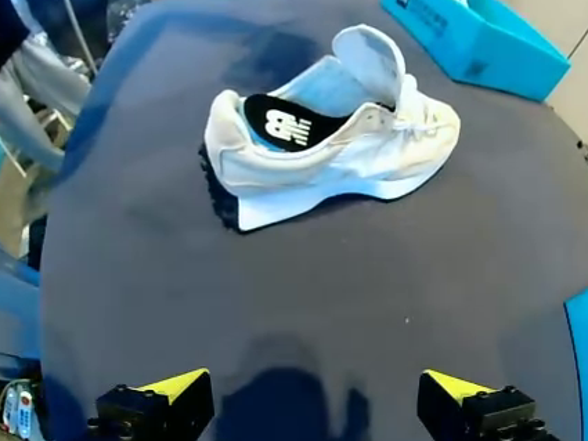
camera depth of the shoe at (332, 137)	21.2 centimeters
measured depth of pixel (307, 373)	21.9 centimeters
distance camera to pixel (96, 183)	30.7 centimeters
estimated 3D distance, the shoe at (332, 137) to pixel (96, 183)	29.4 centimeters
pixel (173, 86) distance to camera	38.8 centimeters
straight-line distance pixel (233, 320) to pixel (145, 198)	16.9 centimeters
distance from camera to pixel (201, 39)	46.1 centimeters
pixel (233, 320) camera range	23.9 centimeters
